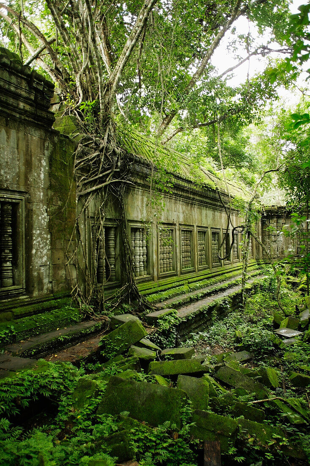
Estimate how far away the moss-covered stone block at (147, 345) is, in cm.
411.7
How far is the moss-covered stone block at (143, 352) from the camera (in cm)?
358.2
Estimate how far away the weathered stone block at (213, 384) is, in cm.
328.1
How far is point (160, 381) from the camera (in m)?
2.971
